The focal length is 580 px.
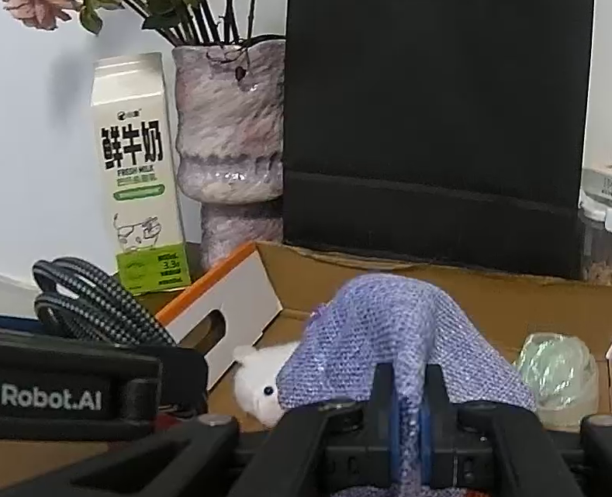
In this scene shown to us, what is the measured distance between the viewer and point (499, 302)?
43.6cm

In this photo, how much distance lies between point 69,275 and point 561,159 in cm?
34.2

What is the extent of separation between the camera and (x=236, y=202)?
53.2cm

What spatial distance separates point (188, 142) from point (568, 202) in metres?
0.34

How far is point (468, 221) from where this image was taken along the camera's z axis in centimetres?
44.6

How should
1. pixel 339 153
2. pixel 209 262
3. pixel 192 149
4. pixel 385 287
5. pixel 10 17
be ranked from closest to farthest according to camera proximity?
1. pixel 385 287
2. pixel 339 153
3. pixel 192 149
4. pixel 209 262
5. pixel 10 17

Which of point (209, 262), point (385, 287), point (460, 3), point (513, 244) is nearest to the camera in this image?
point (385, 287)

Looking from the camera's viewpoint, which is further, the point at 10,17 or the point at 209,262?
the point at 10,17

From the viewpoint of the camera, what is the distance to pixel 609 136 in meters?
0.47

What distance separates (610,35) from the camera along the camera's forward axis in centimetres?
43.8

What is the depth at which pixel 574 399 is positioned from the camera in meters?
0.33

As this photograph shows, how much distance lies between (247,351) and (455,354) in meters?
0.26

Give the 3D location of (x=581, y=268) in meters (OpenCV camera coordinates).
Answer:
(0.222, 0.017, 0.431)

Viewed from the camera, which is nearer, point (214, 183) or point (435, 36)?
point (435, 36)

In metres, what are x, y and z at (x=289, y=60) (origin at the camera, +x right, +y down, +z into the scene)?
(-0.017, -0.158, 0.473)

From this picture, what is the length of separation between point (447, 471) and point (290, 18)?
440 mm

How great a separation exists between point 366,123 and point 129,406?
1.247ft

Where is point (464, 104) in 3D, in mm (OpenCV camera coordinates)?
(118, -110, 416)

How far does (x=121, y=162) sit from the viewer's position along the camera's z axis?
0.53 m

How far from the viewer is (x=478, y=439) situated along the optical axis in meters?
0.09

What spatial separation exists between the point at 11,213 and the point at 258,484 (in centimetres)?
99.8

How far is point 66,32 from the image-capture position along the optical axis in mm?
723
